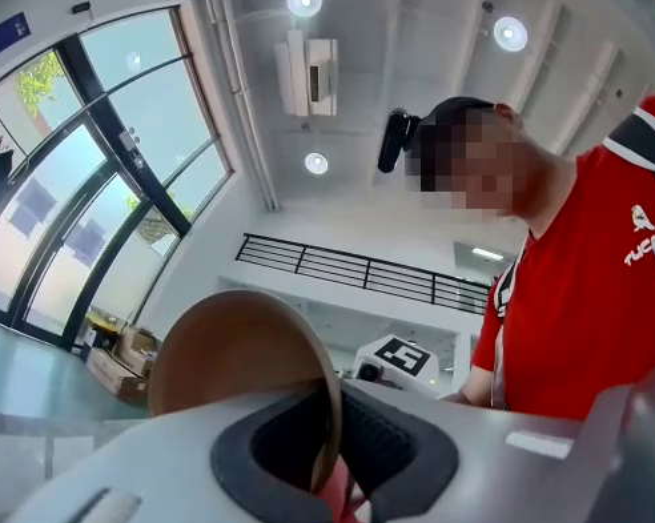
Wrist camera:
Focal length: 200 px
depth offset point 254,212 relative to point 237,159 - 1.02 m.
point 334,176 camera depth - 5.24 m.
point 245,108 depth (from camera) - 3.06 m.
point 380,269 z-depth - 4.21 m.
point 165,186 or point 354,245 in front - Point 165,186.
